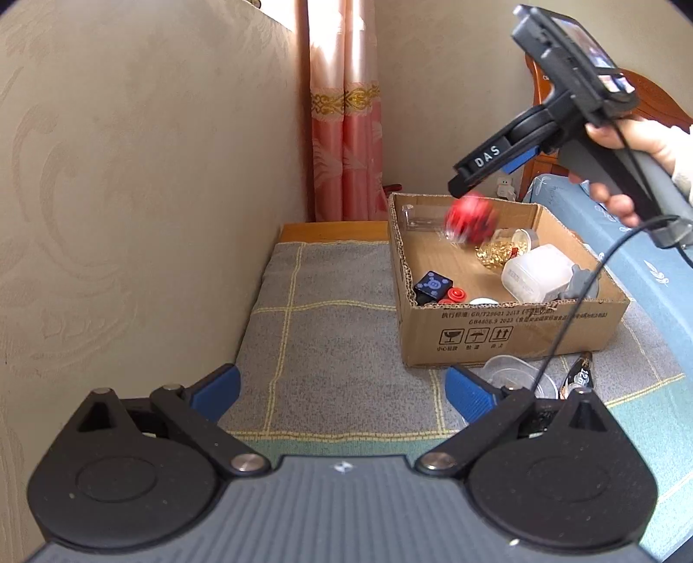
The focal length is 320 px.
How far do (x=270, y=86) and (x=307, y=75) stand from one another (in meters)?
0.391

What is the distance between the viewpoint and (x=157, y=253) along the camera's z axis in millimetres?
181

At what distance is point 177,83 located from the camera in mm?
174

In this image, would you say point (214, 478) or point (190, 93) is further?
point (190, 93)

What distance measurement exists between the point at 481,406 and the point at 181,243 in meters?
0.213

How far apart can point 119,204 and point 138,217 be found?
1.9cm

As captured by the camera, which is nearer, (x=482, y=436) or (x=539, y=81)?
(x=482, y=436)

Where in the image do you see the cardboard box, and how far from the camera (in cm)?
(511, 333), 26.4 cm

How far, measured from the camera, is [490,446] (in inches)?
2.46

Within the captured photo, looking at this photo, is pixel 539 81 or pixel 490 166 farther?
pixel 539 81

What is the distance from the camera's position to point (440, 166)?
138.2 cm

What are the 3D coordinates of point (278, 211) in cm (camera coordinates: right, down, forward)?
(-10.5, -13.0, 51.3)

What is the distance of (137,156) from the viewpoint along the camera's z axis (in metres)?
0.148

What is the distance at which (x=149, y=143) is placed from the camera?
0.516 ft

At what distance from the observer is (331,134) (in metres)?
0.675

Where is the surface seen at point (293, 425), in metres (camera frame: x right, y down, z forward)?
(-0.042, 0.113, 0.253)

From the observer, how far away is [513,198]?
138.2cm

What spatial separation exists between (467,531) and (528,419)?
0.051 metres
